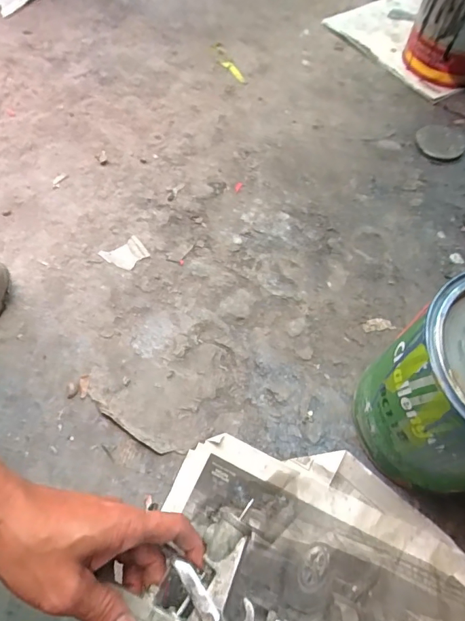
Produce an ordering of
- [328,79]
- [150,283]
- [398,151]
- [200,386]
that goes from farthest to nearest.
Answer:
[328,79], [398,151], [150,283], [200,386]

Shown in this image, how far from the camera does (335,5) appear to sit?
96.8 cm

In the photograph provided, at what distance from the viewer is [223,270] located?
1.939 ft

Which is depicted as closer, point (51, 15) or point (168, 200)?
point (168, 200)

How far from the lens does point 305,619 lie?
15.92 inches

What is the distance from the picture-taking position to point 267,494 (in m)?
0.452

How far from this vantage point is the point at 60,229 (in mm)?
612

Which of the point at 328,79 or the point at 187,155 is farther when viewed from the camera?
the point at 328,79

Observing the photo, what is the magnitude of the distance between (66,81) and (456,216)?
703 millimetres

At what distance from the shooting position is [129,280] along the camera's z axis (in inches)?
22.69

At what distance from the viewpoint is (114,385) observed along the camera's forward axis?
506 millimetres

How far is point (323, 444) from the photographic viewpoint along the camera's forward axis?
0.489m

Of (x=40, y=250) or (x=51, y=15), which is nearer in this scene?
(x=40, y=250)

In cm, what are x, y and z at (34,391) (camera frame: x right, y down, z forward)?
(-23.0, 9.4, 49.8)

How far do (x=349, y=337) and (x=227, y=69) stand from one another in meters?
0.563

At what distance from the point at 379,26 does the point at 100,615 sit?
1076mm

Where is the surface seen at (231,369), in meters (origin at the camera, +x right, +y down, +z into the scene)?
(-0.001, 0.074, 0.532)

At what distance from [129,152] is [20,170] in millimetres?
168

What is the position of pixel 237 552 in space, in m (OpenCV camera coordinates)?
(0.004, 0.169, 0.298)

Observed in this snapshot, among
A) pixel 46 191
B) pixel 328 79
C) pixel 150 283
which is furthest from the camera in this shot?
pixel 328 79

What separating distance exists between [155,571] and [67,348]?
0.978 feet

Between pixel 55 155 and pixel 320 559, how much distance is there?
2.186ft

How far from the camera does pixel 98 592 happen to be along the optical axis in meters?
0.273
